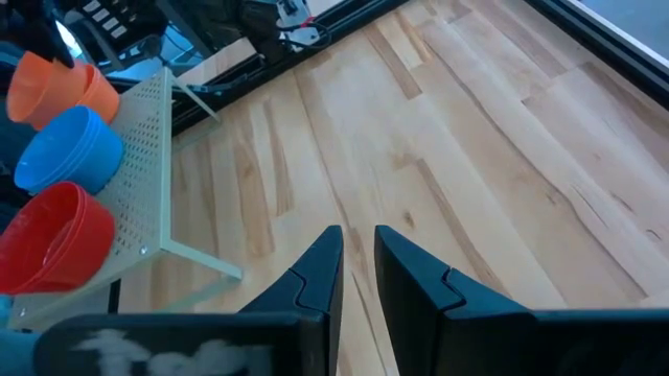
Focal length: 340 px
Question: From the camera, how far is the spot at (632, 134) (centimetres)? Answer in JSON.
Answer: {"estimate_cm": 33.7}

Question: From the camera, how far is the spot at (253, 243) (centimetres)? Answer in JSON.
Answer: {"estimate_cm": 46.4}

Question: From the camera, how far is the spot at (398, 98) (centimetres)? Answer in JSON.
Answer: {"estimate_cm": 48.3}

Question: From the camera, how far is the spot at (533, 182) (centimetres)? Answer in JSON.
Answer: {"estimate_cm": 35.5}

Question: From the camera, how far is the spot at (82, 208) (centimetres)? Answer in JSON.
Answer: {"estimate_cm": 33.3}

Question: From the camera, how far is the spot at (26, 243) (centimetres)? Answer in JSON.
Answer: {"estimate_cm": 37.1}

